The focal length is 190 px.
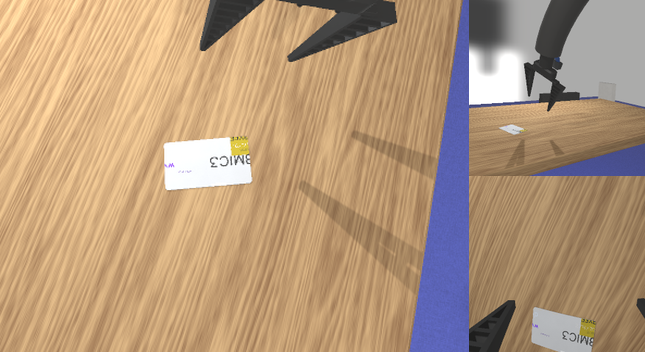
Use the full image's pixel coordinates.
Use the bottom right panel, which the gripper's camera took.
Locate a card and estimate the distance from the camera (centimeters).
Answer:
(563, 333), 22.3 centimeters

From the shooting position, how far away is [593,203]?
0.678 ft

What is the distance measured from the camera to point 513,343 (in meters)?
0.262

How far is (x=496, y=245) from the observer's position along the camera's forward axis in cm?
27.7

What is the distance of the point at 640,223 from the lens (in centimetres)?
18.2

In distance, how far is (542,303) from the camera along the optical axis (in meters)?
0.237

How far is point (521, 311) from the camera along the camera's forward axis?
0.253 metres

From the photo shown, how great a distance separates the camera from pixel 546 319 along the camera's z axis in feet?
0.766

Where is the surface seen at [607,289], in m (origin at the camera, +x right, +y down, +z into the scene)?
(0.055, 0.028, 0.199)

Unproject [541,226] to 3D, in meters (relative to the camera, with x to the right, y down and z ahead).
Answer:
(-0.021, -0.049, 0.239)

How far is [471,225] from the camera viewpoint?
1.016ft
